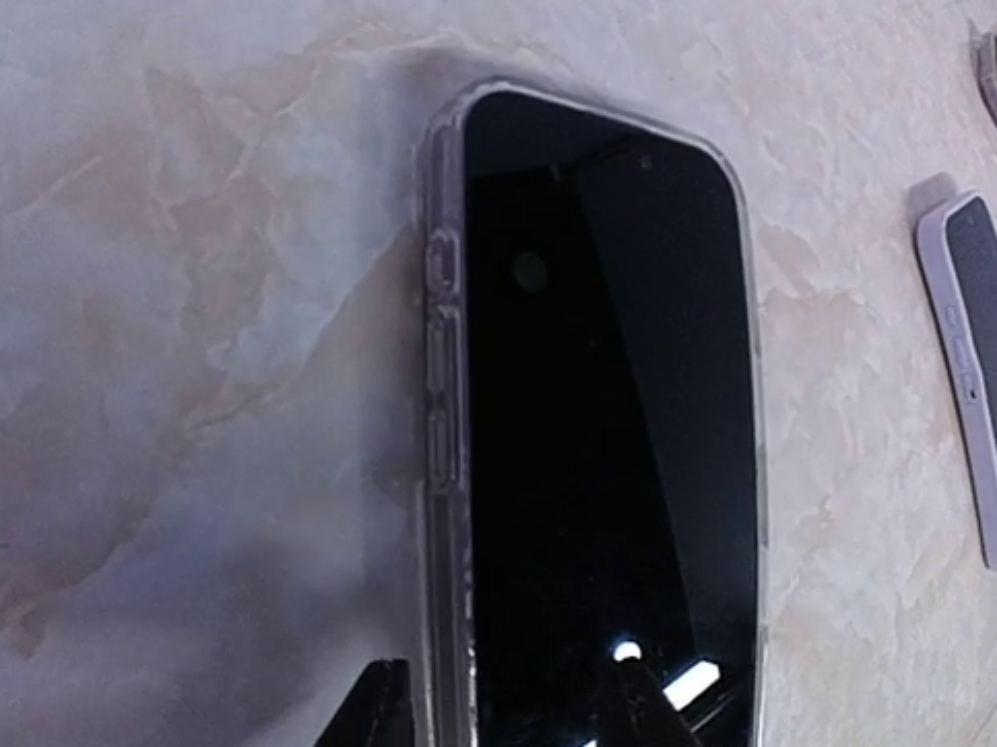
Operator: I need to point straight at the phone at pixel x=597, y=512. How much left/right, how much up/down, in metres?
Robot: 0.016 m to the right, then 0.005 m up.
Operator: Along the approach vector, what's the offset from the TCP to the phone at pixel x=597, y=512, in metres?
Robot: About 0.033 m.
